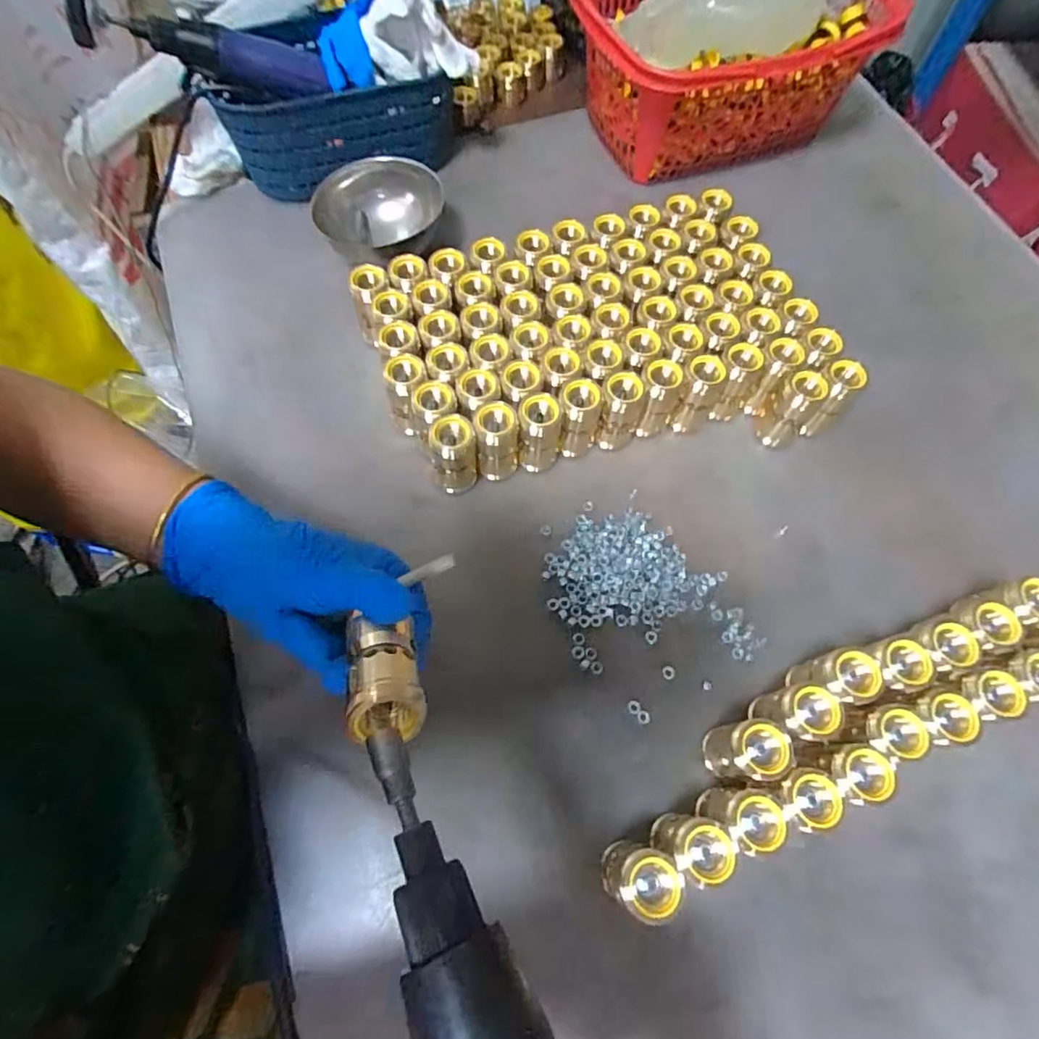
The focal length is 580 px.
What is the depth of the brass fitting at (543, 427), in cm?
43.0
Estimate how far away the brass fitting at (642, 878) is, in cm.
31.0
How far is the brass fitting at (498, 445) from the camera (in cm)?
42.5
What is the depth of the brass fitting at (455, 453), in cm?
42.0
